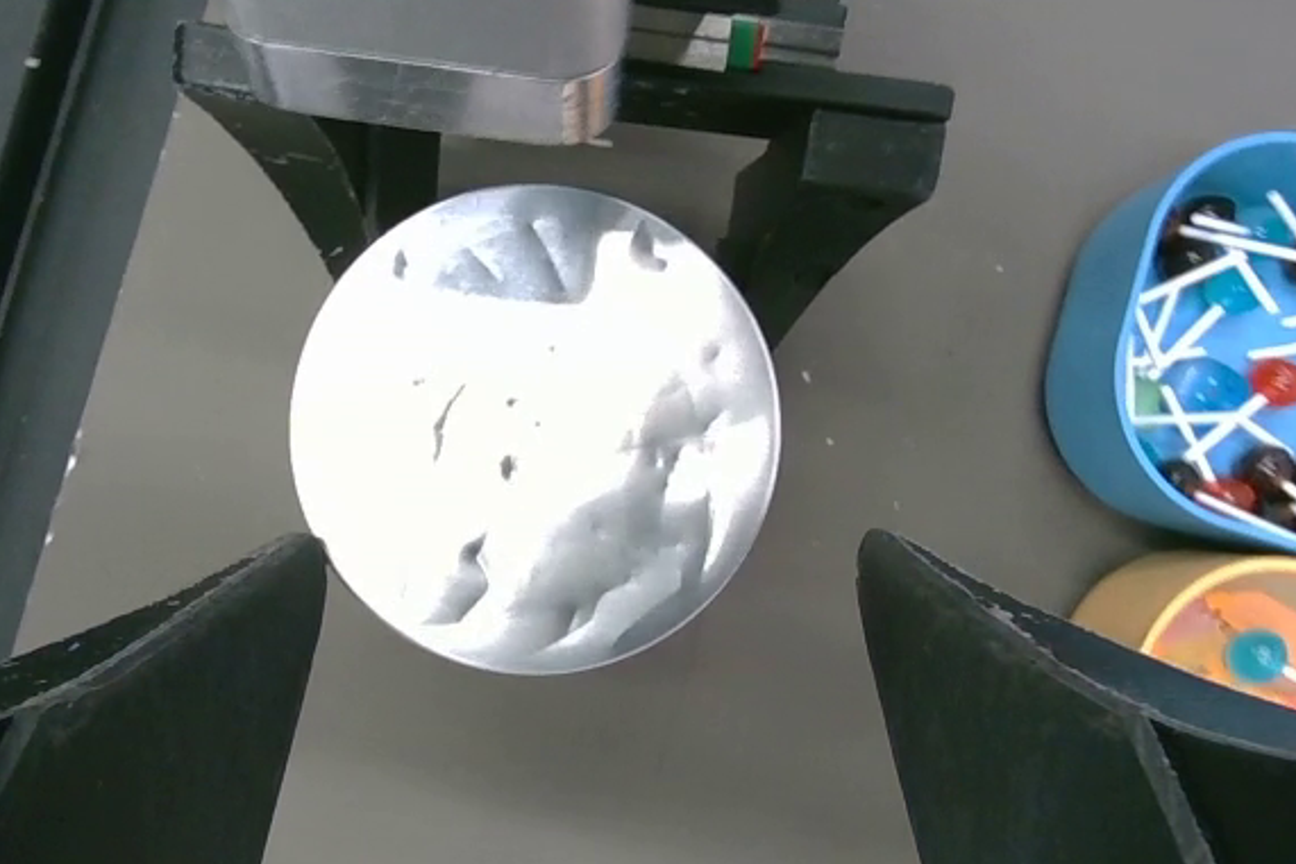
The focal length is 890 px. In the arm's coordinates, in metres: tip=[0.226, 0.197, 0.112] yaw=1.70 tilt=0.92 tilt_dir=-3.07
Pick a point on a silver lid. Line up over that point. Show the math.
Silver lid: pixel (534, 404)
Spot straight below the gripper: (590, 565)
Offset right in the picture ≈ -0.010 m
Offset up in the picture ≈ 0.027 m
Picture right, in the arm's axes = (cos(yaw), sin(yaw)) = (cos(1.70), sin(1.70)) = (-0.129, 0.992)
Picture up, in the arm's axes = (-sin(yaw), cos(yaw)) = (-0.992, -0.129)
Move = offset right × picture right + offset up × picture up = -0.010 × (-0.129, 0.992) + 0.027 × (-0.992, -0.129) = (-0.025, -0.013) m
Target = tip + move = (0.226, 0.197) + (-0.025, -0.013) = (0.201, 0.184) m
Distance to move = √((-0.025)² + (-0.013)²) = 0.028 m
Lined up to begin with (within 0.02 m)? 0.028 ≥ 0.02, so no
